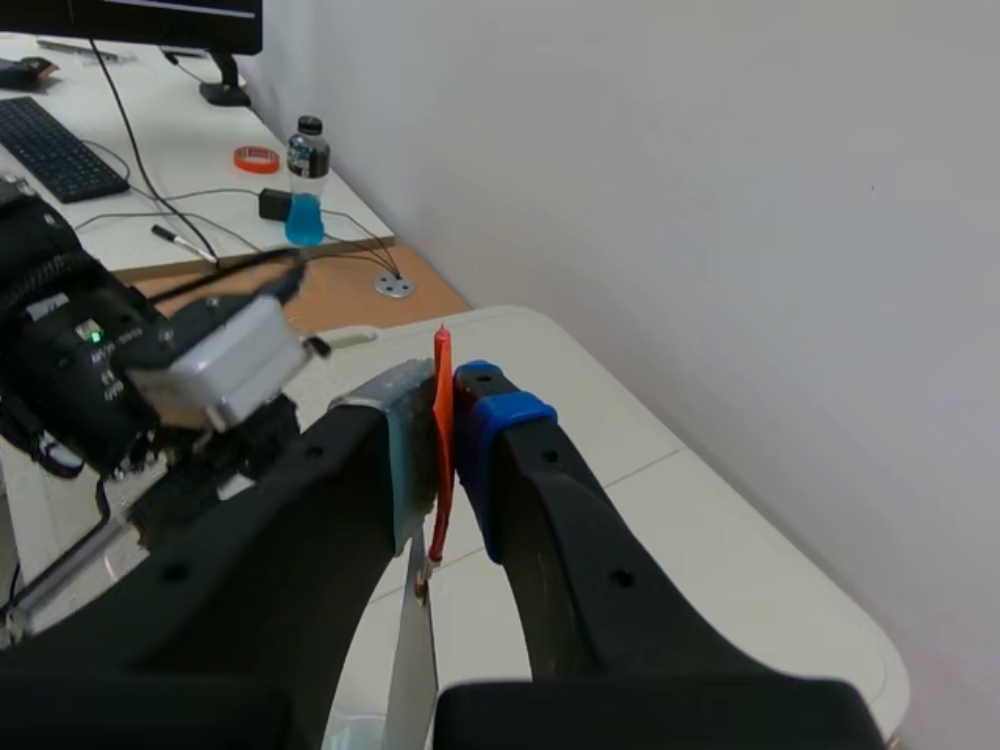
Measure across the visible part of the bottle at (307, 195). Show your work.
Real size ≈ 22.9 cm
Endpoints: (306, 246), (309, 116)
Apparent size = √((309 - 306)² + (246 - 116)²) = 130 px
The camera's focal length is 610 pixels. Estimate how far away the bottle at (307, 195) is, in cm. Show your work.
Distance = focal length × real size / apparent size = 610 × 22.9 / 130 = 107.5 cm
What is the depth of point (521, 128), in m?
0.897
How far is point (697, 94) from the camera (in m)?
0.675
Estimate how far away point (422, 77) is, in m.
1.047
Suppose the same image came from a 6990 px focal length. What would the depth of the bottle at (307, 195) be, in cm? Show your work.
Distance = focal length × real size / apparent size = 6990 × 22.9 / 130 = 1231.3 cm
